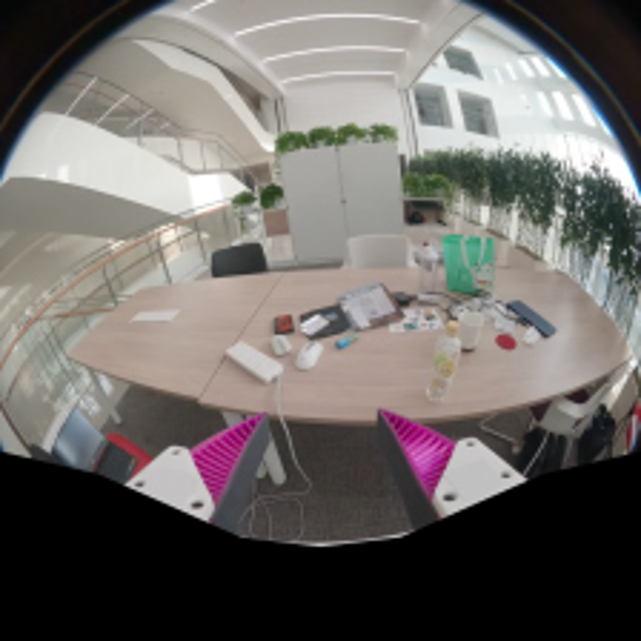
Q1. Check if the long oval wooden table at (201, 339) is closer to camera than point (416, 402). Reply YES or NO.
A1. NO

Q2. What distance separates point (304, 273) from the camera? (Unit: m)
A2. Maybe 1.451 meters.

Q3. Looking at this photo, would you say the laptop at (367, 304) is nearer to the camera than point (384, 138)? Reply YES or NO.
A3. YES

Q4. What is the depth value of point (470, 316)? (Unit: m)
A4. About 0.709 meters from the camera.

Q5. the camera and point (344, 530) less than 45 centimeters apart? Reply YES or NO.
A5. NO

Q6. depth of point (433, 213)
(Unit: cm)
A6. Its depth is about 302.7 centimeters.

